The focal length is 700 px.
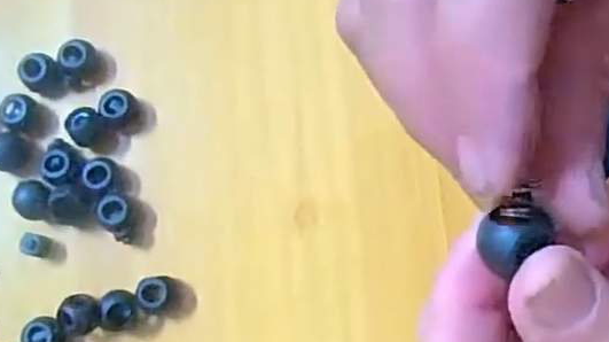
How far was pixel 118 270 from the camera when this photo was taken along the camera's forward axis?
280 millimetres

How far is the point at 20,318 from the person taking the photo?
278 millimetres

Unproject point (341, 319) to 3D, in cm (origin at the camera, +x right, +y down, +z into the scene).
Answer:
(1.4, 5.8, 27.6)

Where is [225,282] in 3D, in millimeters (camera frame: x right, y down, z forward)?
(-31, 44, 279)

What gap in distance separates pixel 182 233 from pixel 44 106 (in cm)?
8.0

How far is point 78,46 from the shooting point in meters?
0.287

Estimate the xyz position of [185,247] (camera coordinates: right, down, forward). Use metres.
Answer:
(-0.048, 0.030, 0.281)

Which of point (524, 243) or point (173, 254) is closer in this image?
point (524, 243)

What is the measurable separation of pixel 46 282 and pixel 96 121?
6.7 cm

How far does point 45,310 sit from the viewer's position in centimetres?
27.8

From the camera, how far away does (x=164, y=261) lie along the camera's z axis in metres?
0.280

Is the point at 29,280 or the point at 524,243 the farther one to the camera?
the point at 29,280

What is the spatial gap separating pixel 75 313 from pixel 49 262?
0.030 metres

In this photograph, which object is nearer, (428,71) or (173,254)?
(428,71)

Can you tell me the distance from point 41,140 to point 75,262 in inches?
2.07

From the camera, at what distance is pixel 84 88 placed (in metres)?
0.297

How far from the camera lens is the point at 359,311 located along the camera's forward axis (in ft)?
0.905

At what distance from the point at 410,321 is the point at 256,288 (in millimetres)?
62

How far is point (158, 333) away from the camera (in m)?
0.275

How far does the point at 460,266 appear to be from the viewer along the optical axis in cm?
14.7

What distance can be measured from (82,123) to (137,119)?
0.023m
